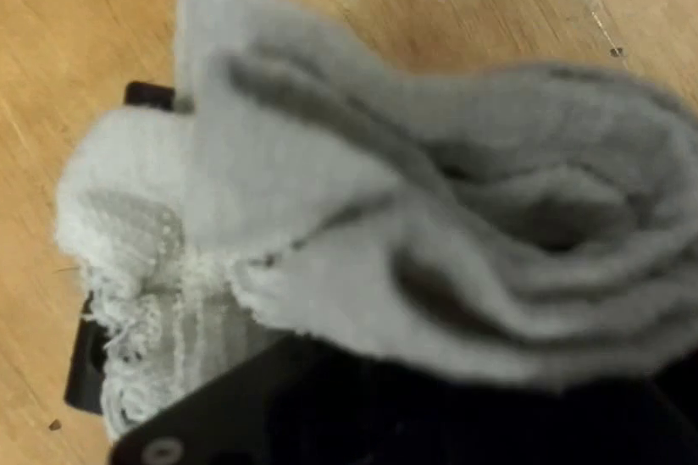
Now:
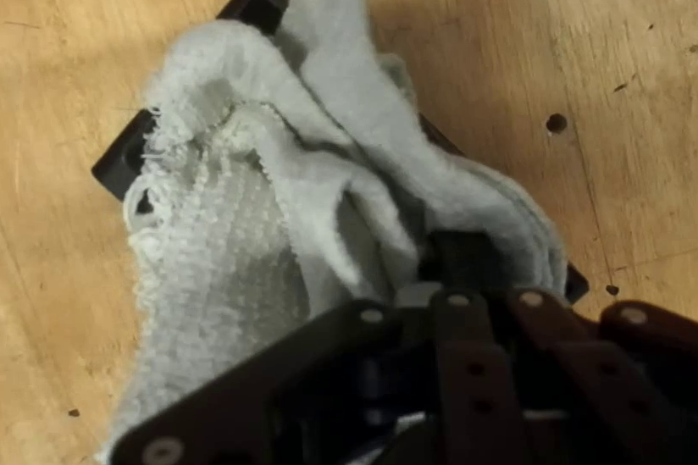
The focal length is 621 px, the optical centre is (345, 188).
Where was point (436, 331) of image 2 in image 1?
on the gripper
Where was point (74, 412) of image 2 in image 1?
out of view
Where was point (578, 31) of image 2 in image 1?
[679, 94]
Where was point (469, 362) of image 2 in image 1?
on the gripper
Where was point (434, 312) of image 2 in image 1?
on the gripper
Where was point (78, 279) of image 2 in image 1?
out of view
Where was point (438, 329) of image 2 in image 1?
on the gripper
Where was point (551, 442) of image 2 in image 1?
on the gripper
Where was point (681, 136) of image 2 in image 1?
out of view
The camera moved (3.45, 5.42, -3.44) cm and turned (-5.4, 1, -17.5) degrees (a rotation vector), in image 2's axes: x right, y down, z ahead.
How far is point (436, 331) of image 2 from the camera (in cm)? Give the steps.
Match in image 1: it moves with the camera, so can't triangulate
Depth ≈ 11.4 cm
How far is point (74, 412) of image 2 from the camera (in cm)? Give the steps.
Match in image 1: out of view, so can't triangulate
Depth ≈ 35.9 cm
